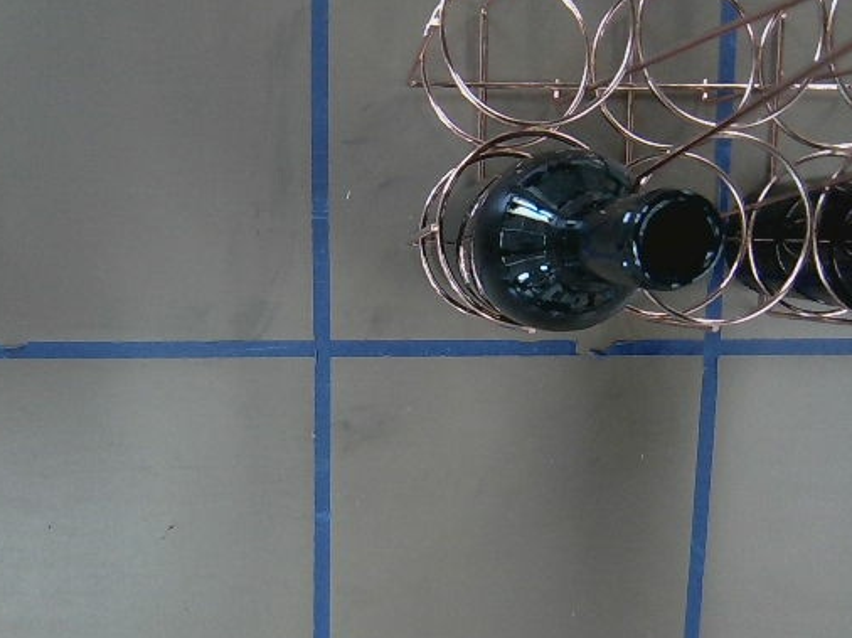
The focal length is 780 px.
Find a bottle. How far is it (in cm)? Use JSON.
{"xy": [561, 234], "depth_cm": 27.7}
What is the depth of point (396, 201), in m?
0.46
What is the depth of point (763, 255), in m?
0.41
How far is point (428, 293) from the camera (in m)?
0.46
